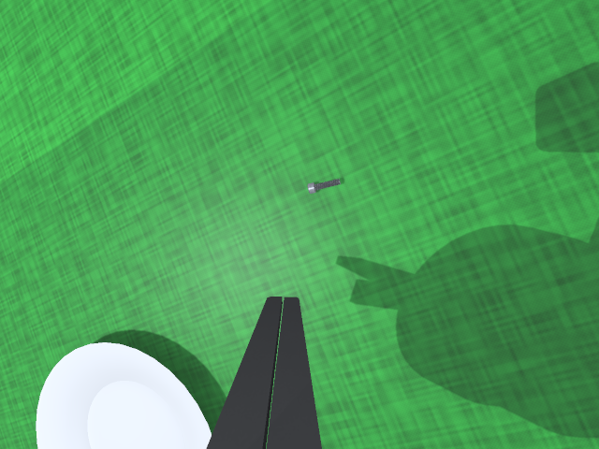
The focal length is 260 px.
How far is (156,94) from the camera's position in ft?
0.606

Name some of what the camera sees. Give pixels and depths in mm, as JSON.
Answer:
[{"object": "plate", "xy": [117, 403], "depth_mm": 199}, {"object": "bolt", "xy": [322, 185], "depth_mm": 154}]

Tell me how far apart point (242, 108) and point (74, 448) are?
292mm

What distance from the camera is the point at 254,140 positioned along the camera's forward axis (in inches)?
6.63

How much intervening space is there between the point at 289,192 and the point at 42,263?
0.728 feet

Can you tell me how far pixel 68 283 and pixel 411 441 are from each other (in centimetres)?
27.2

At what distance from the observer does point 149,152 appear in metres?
0.188

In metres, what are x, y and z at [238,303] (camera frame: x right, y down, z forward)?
(-0.041, 0.053, 0.176)

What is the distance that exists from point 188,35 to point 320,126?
0.114 metres

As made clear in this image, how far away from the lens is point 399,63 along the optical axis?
0.479 feet

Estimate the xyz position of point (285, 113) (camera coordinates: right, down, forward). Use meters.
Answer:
(-0.008, -0.069, 0.163)

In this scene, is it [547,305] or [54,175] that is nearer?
[547,305]

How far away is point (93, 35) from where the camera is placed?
196 millimetres

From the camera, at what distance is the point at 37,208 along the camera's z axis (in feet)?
0.710

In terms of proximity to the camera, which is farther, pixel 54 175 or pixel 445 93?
pixel 54 175

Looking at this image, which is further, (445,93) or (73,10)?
(73,10)

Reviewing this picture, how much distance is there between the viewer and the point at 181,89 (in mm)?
180

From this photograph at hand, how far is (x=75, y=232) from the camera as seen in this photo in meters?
0.208
